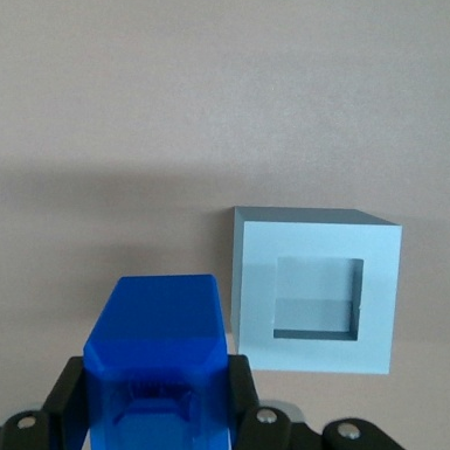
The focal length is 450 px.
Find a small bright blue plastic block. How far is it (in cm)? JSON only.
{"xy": [154, 351], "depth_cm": 14.0}
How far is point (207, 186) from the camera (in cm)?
33.7
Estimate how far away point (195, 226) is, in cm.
34.0
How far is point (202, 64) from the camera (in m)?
0.33
